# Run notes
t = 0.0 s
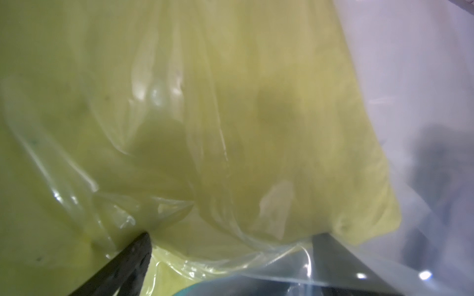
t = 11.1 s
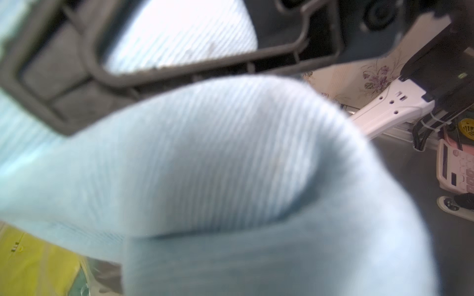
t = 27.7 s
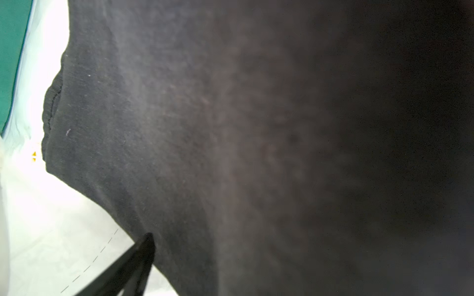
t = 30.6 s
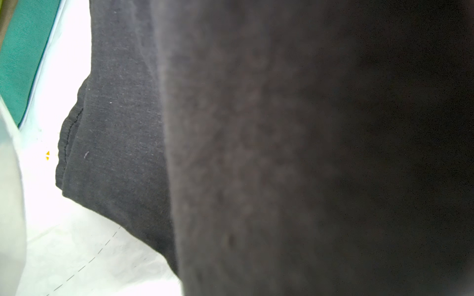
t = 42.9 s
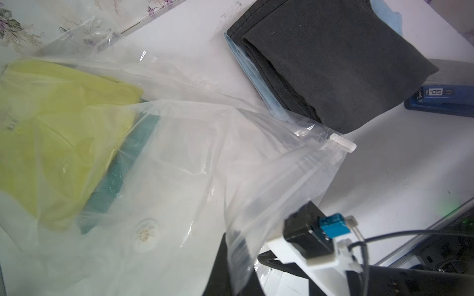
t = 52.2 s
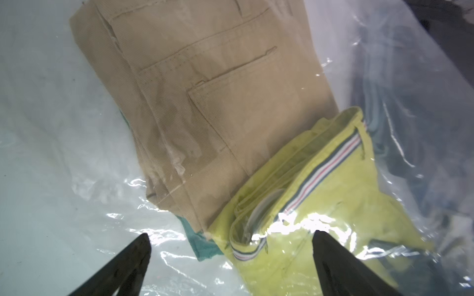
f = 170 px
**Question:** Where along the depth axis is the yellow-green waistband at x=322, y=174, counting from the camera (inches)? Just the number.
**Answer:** 6.9

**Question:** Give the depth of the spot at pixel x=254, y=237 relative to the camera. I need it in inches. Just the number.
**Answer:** 6.1

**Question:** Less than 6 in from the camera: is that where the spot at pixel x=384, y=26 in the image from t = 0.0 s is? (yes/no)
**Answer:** No

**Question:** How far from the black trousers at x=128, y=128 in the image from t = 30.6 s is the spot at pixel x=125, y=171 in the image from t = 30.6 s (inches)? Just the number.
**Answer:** 1.1

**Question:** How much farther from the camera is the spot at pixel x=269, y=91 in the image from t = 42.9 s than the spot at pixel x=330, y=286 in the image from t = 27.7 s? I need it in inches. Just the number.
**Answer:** 10.4

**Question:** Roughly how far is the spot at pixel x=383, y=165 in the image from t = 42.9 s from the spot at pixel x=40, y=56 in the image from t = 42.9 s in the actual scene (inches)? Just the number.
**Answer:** 30.9

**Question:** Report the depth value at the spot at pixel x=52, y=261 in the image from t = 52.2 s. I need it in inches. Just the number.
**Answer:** 6.5

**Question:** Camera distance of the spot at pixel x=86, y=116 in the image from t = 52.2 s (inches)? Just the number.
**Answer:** 6.7

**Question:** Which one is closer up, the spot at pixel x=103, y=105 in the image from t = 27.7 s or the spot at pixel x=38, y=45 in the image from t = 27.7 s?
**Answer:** spot at pixel x=103, y=105 in the image from t = 27.7 s

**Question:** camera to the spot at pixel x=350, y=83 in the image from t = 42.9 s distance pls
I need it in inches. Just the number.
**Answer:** 10.6

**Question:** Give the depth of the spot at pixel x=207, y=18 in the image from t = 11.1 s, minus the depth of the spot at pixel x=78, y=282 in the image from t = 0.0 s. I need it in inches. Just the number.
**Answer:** -3.0

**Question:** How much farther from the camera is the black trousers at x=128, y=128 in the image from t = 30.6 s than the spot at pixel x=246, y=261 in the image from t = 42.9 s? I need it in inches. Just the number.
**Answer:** 1.7

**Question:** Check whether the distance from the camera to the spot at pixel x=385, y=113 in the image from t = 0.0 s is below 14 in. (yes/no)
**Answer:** Yes

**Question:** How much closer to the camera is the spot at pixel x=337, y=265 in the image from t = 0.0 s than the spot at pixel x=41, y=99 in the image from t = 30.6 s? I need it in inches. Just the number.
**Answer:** 6.3

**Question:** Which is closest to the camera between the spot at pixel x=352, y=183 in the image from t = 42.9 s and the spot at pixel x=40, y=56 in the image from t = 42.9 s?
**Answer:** spot at pixel x=352, y=183 in the image from t = 42.9 s

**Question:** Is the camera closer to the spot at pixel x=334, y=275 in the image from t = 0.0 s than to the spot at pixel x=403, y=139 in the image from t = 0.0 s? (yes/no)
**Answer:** Yes

